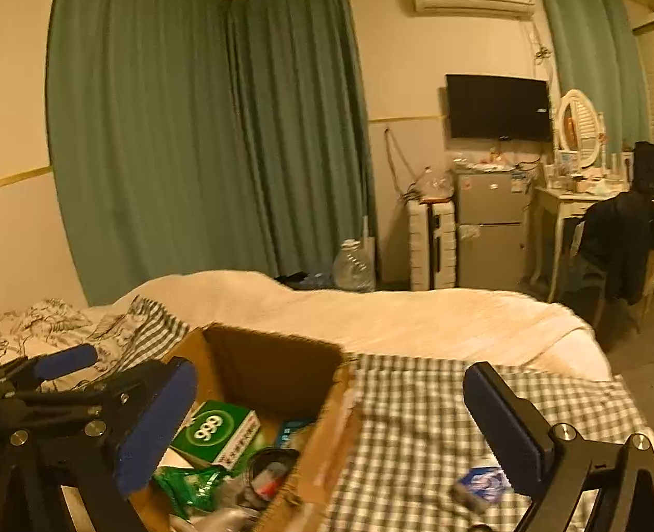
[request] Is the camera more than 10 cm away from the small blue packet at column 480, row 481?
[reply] Yes.
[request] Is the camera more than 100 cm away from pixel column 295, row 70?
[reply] Yes.
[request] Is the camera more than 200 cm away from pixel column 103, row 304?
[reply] No.
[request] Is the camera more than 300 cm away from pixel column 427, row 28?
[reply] No.
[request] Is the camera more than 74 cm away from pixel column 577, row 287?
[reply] Yes.
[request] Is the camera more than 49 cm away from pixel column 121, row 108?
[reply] Yes.
